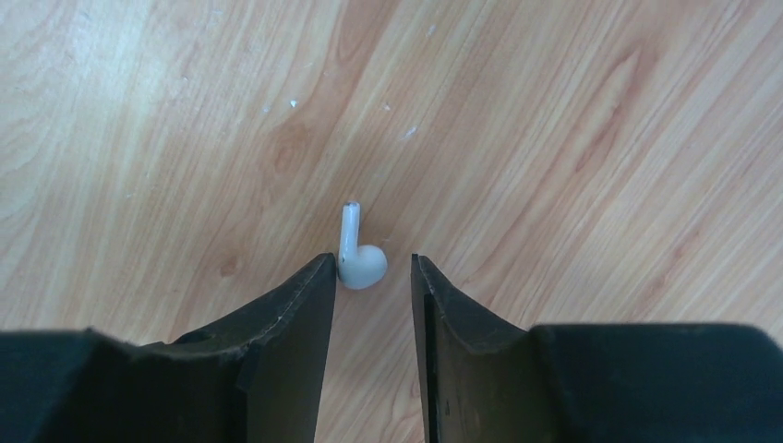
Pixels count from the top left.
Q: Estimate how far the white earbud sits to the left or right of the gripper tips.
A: left: 0.3 centimeters
